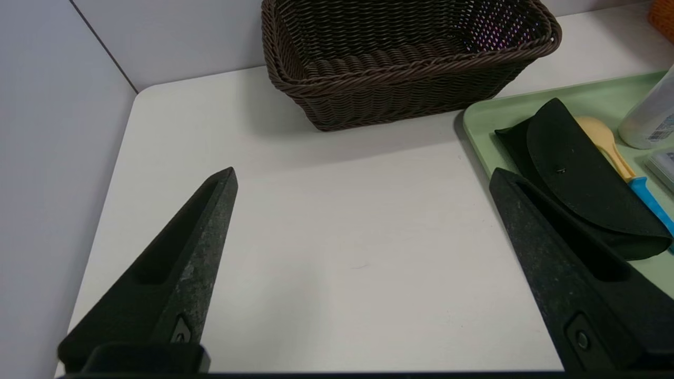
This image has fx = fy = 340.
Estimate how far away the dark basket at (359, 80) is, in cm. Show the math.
Actual span ≈ 26.0 cm
Opposite edges: (267, 65), (527, 65)
Span in the image = 527 − 267 = 260 px
Distance = focal length × actual span / span in the image = 340 × 26.0 / 260 = 34.0 cm
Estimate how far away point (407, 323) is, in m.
0.29
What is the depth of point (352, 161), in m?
0.39
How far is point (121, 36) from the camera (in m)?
0.44
